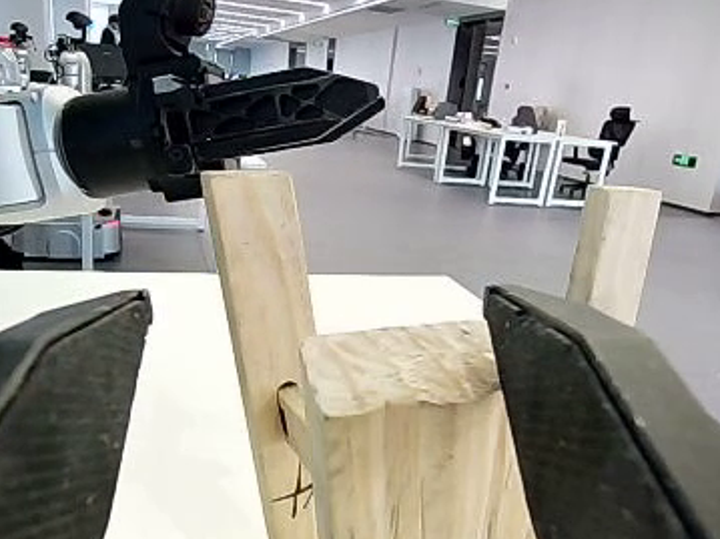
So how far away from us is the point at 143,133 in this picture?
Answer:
26.2 centimetres
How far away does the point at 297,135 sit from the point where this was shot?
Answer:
25.4 centimetres
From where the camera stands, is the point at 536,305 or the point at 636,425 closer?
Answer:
the point at 636,425
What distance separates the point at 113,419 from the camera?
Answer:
8.4 centimetres
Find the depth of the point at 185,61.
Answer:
26.1 centimetres
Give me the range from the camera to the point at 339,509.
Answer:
11.3 centimetres
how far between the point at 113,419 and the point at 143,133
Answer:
20.5 centimetres
